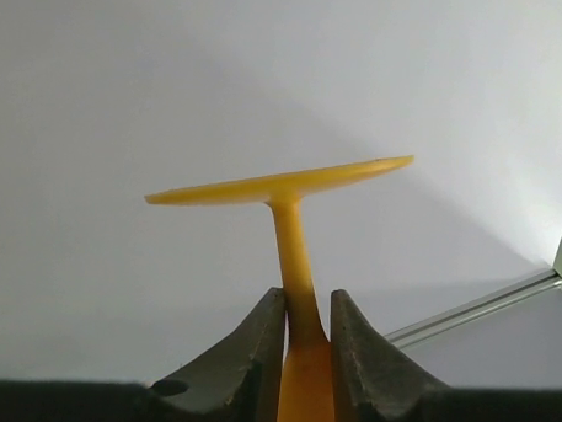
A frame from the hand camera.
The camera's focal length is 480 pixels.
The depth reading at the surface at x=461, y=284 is 856 mm.
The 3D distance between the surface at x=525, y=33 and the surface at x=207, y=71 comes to 336 mm.
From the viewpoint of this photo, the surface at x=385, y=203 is 624 mm away.
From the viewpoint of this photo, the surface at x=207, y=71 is 427 mm away.
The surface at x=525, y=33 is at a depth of 498 mm.
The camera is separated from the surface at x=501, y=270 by 860 mm.
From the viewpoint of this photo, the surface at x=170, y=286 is 615 mm away.
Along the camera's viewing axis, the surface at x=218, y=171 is 507 mm out.
